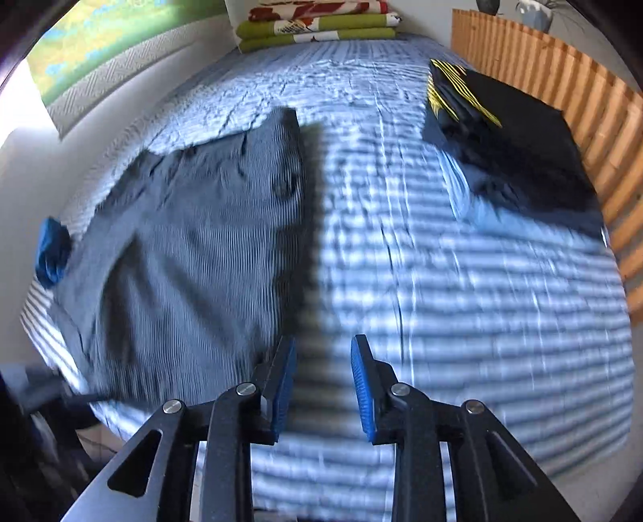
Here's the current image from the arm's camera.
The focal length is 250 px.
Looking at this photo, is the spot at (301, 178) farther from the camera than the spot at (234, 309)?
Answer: Yep.
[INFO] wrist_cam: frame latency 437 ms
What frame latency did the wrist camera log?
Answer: The logged frame latency was 437 ms.
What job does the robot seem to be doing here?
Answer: Folding laundry
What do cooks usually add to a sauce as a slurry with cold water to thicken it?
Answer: Cornstarch
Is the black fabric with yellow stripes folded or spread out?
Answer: It is folded.
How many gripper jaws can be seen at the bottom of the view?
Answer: Two
